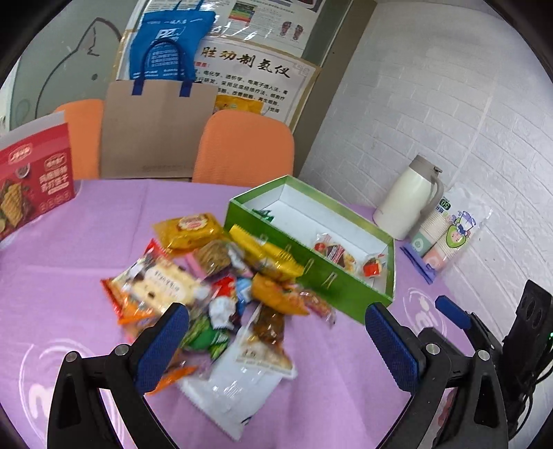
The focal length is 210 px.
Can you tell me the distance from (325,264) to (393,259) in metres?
0.163

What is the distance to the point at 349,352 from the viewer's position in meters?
0.251

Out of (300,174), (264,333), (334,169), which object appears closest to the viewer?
(264,333)

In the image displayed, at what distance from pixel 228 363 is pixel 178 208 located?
288mm

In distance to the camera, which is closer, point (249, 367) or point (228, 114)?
point (249, 367)

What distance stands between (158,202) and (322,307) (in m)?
0.333

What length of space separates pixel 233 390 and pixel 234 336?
61 mm

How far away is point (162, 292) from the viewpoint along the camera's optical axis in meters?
0.176

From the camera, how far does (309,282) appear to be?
0.998ft

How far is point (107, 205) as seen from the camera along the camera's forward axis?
0.292 metres

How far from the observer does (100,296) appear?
0.183 metres

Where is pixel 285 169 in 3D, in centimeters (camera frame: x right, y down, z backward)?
(2.8, -27.9, -77.2)

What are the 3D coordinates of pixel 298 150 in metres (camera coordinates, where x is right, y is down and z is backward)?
(0.118, -0.520, -1.116)

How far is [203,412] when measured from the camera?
14.5 cm

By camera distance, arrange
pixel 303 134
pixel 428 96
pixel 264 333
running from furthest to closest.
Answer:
1. pixel 303 134
2. pixel 428 96
3. pixel 264 333

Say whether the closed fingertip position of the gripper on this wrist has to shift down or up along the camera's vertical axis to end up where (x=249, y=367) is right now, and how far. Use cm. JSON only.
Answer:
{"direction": "down", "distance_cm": 8.1}

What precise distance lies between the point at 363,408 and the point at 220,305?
21.6 cm

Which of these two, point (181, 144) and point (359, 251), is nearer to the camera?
point (359, 251)

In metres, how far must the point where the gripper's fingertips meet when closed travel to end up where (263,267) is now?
0.110

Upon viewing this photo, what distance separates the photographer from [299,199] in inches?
18.74

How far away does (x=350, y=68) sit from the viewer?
2.527 ft

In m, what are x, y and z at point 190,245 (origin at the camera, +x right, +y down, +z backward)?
(-0.117, 0.003, -0.269)

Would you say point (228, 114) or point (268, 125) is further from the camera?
point (268, 125)

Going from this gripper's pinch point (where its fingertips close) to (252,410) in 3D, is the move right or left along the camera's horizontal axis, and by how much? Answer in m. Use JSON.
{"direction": "left", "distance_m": 0.022}

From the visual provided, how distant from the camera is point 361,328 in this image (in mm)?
289

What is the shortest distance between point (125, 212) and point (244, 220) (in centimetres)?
21.6

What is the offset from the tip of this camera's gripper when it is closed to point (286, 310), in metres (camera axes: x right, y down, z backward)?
(0.010, 0.039, -0.096)
